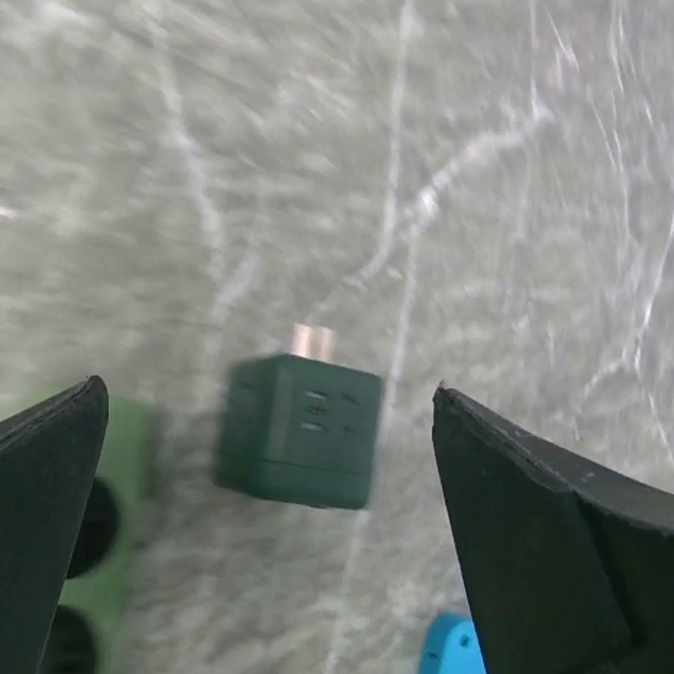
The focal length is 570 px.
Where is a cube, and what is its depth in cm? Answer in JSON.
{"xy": [300, 432], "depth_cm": 22.3}
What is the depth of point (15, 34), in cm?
24.8
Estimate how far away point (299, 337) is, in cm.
29.2
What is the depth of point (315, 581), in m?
0.278
